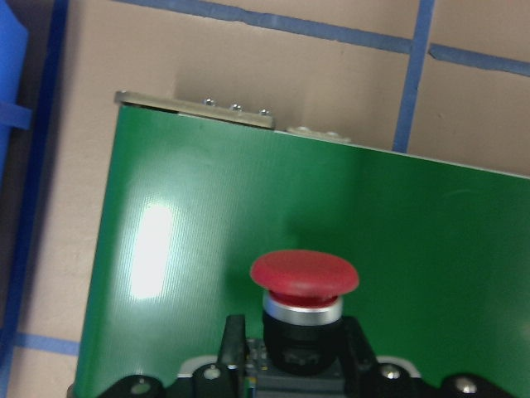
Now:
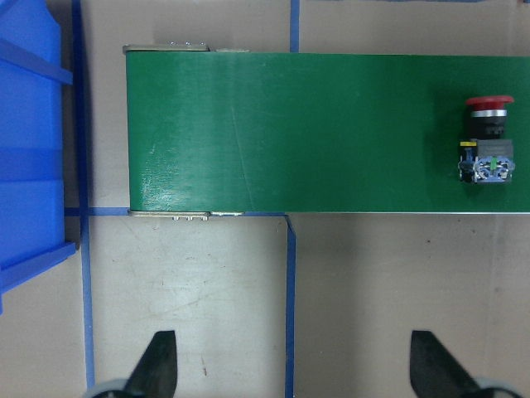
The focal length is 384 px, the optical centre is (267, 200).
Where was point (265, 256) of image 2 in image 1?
out of view
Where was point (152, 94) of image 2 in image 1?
[154, 188]
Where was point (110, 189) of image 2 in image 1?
[59, 306]
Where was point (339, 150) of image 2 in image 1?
[484, 350]
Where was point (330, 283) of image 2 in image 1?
out of view
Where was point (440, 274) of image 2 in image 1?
out of view
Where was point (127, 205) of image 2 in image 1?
[81, 336]
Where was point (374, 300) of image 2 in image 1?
out of view
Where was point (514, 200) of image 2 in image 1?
out of view
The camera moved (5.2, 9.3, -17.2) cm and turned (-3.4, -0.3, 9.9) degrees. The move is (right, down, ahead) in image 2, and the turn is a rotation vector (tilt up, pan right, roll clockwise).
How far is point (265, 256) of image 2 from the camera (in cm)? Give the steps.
Same point in image 1: out of view, so can't triangulate
Depth ≈ 45.0 cm
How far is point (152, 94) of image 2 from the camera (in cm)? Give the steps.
Same point in image 1: (154, 188)
Lens distortion: small
With the camera's turn undone = (154, 188) rotated by (3.4, 0.3, -9.9) degrees = (154, 185)
Shift in y = 185 − 94 = 91 px
Pixels from centre = 185 − 200 = -15 px
Depth = (focal length × move down − pixels from centre × move ahead) ÷ shift = (384 × 9.3 − (-15) × (-17.2)) ÷ 91 = (3571.2 − 258) ÷ 91 = 3313.2 ÷ 91 = 36.4 cm
